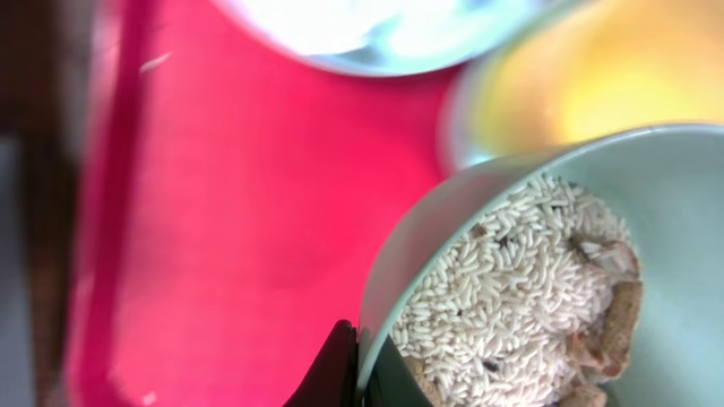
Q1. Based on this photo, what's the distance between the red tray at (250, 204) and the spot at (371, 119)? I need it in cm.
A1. They're about 7.7 cm apart.

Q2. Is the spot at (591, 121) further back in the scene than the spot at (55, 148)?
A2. Yep.

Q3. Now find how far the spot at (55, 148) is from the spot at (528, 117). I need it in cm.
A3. My estimate is 24.0 cm.

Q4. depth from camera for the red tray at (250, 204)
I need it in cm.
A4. The red tray at (250, 204) sits about 19.1 cm away.

